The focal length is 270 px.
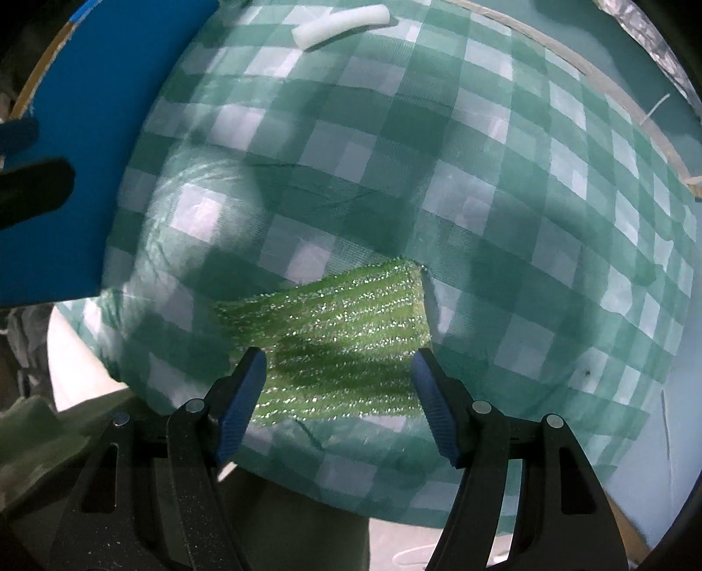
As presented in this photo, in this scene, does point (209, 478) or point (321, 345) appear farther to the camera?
point (321, 345)

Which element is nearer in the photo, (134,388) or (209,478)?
(209,478)

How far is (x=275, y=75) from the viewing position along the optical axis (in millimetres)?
134

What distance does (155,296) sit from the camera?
15.0 centimetres

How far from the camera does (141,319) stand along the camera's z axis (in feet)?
0.500

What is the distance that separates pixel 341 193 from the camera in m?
0.133

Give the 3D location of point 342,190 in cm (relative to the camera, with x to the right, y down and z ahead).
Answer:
(0.1, -4.8, 13.3)

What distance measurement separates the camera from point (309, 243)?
136 millimetres

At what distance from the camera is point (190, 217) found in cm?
14.4

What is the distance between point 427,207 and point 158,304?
173 millimetres

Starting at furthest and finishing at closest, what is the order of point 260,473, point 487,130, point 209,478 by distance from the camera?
point 260,473
point 487,130
point 209,478

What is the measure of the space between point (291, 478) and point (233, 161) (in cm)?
20.2

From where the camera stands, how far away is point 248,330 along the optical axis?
0.134 metres

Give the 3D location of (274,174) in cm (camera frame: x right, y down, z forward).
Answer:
(-3.6, -6.0, 13.7)

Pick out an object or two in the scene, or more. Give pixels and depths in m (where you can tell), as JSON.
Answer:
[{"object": "glittery green sponge cloth", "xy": [346, 338], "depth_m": 0.127}, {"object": "blue box wall", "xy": [79, 131]}, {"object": "green checked tablecloth", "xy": [395, 154], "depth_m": 0.128}]

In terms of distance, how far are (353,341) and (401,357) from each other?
24 millimetres

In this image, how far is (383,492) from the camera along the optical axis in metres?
0.136

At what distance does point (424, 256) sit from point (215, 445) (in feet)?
0.389
